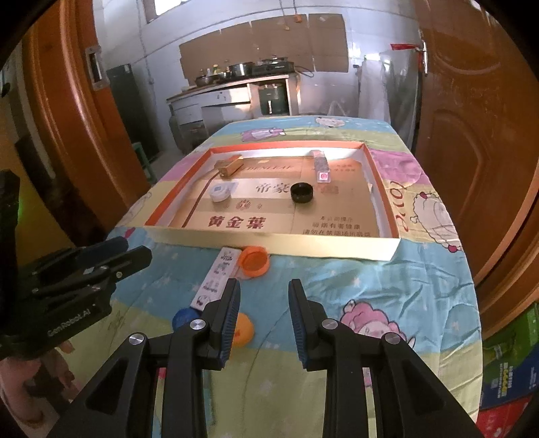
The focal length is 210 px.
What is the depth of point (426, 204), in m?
0.234
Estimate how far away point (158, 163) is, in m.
2.288
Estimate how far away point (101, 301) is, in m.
0.089
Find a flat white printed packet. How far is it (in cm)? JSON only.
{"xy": [216, 280], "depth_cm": 19.6}
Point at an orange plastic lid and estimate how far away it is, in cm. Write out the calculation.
Location: (254, 262)
Edge pixels: (236, 262), (270, 262)
Apparent size = 270 - 236 = 34 px
Real size ~ 3.4 cm
Depth = focal length * real size / apparent size = 210 * 3.4 / 34 = 21.0 cm
